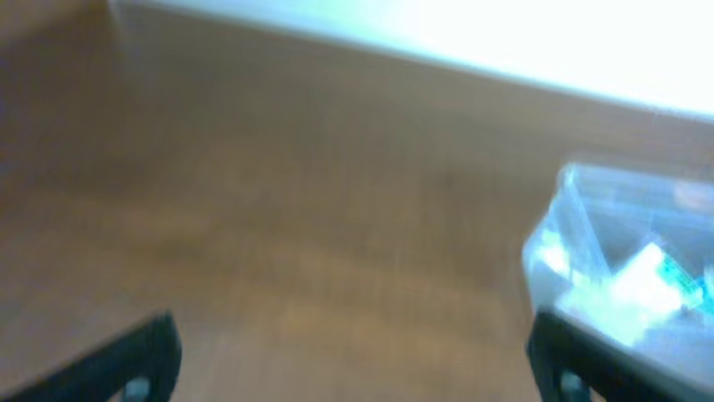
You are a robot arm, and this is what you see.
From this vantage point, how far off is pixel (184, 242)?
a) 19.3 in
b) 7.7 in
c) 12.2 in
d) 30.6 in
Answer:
c
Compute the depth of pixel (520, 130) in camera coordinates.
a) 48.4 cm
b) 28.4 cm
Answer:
a
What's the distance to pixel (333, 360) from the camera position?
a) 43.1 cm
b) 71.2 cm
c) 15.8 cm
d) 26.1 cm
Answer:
d
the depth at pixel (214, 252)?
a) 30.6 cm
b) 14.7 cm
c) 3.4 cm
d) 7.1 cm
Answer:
a
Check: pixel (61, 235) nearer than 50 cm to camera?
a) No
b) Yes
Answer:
b
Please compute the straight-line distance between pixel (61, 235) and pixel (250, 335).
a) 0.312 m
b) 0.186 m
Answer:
b
